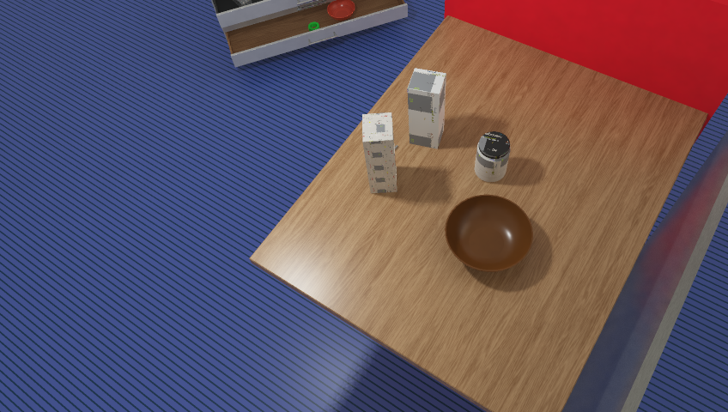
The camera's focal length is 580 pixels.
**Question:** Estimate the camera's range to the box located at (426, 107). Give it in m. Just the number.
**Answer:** 1.35

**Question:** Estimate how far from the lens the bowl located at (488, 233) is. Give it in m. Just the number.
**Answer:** 1.34

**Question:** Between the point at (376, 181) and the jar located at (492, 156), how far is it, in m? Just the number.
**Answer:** 0.27

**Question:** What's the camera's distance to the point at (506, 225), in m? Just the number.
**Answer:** 1.34

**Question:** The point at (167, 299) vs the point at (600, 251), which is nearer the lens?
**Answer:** point at (600, 251)

